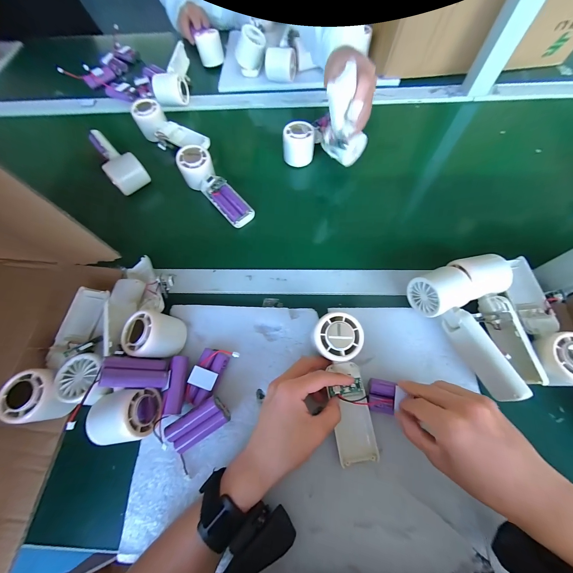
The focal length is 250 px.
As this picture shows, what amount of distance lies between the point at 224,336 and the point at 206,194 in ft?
0.823

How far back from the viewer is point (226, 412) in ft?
0.955

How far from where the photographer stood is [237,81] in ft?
1.890

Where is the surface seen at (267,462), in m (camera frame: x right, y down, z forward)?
(-0.017, 0.165, 0.233)

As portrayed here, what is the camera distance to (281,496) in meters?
0.262

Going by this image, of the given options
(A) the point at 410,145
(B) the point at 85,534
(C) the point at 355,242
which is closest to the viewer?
(B) the point at 85,534

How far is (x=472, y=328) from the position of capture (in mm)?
292

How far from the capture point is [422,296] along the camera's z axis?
325 millimetres

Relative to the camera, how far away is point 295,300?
372mm

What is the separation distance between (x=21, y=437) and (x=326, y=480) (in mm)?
395

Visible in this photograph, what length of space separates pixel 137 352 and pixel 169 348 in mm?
35

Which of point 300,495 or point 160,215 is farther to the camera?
point 160,215

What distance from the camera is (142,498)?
279mm

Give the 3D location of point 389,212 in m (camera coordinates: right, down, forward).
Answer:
(0.371, -0.265, 0.895)

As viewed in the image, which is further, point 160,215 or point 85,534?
point 160,215

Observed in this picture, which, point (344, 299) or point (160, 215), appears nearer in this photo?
point (344, 299)

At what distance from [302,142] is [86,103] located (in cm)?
54.2

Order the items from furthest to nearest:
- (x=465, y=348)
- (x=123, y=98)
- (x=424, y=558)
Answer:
(x=123, y=98), (x=465, y=348), (x=424, y=558)

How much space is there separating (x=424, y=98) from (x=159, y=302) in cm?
67.2

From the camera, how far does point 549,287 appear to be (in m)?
0.341

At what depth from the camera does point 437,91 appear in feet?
1.786

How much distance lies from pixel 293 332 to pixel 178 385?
15.6cm

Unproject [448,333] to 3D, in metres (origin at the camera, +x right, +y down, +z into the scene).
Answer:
(0.208, 0.060, 0.319)
